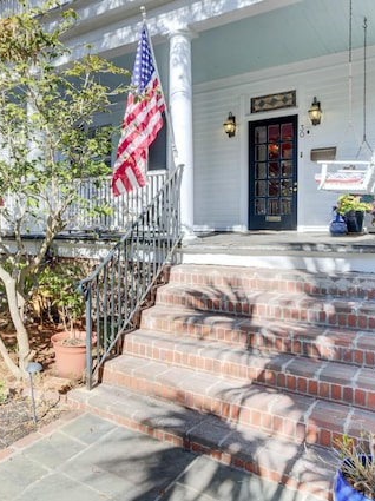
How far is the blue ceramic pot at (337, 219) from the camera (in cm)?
558.6
